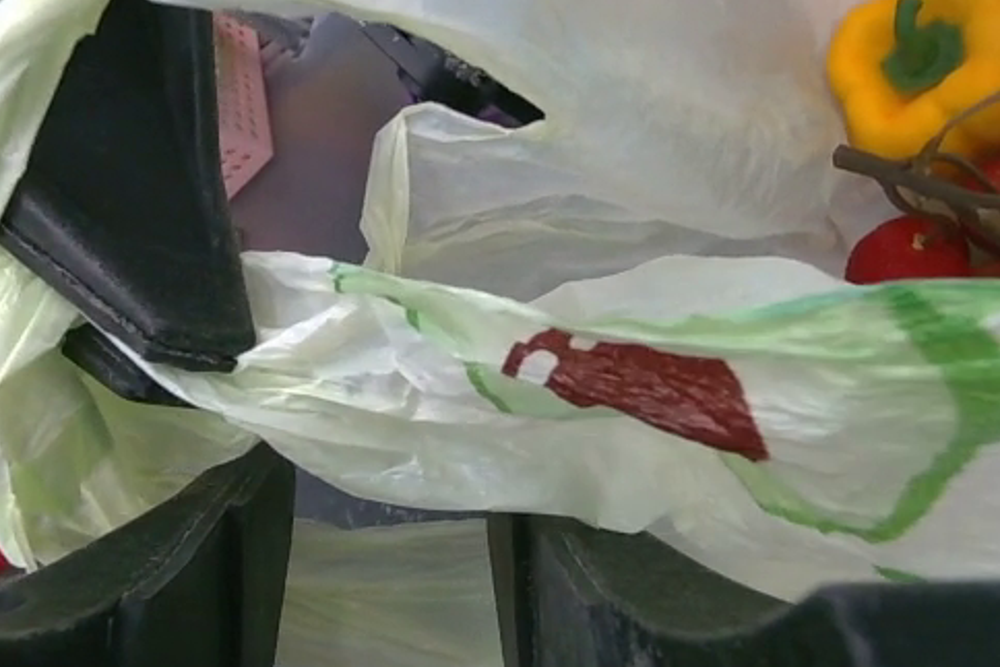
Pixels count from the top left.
What forward distance along the gripper's pointing direction separates the fingertips from the yellow bell pepper? Roughly is fine. Spell it out.
Eighteen centimetres.

Should the jaws be shifted right to match up with the yellow bell pepper? Yes or no?
Yes.

